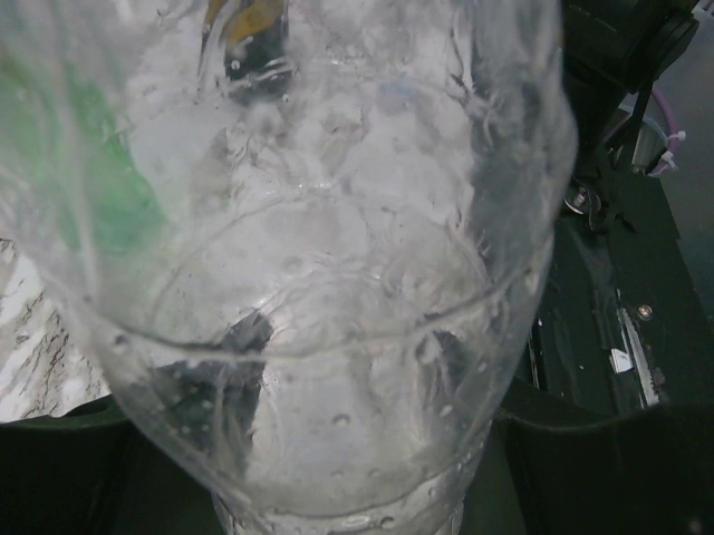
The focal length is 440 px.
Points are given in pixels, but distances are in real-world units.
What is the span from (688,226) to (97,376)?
0.43 m

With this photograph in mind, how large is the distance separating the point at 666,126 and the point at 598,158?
0.11 m

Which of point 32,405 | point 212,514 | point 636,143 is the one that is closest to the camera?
point 212,514

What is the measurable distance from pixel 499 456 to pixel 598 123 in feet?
1.20

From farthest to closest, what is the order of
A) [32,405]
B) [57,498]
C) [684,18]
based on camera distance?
[684,18], [32,405], [57,498]

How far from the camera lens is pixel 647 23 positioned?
0.27 m

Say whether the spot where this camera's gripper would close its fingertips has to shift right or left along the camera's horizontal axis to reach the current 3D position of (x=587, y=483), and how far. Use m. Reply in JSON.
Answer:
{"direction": "right", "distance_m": 0.031}

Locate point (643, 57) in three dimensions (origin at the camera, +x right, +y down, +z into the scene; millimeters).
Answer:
(187, -142, 285)

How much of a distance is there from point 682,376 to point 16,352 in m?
0.40

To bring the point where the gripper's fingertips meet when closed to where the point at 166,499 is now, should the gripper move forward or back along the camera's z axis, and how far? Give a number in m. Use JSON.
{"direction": "back", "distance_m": 0.074}

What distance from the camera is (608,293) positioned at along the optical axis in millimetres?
306

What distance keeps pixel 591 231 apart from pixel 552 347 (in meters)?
0.11

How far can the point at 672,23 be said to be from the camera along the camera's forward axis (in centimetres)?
27.1

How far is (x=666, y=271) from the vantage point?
1.043ft

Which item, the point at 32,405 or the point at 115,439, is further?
the point at 32,405

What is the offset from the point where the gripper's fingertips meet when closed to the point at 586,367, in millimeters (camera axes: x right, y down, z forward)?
(151, 42, 128)

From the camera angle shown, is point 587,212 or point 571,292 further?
point 587,212

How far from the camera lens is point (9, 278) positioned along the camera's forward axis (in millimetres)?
269

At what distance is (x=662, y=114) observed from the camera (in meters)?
0.42

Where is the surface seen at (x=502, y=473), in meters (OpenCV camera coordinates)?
(0.021, 0.030, 0.065)

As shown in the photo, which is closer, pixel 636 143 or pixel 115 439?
pixel 115 439

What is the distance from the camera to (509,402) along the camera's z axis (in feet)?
0.26

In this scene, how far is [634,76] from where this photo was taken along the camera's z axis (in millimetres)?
299

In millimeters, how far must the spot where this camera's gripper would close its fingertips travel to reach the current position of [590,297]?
230

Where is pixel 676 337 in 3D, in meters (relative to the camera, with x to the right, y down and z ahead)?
(0.212, 0.043, 0.289)

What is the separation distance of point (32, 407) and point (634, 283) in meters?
0.39

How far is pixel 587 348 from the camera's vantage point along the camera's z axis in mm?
284
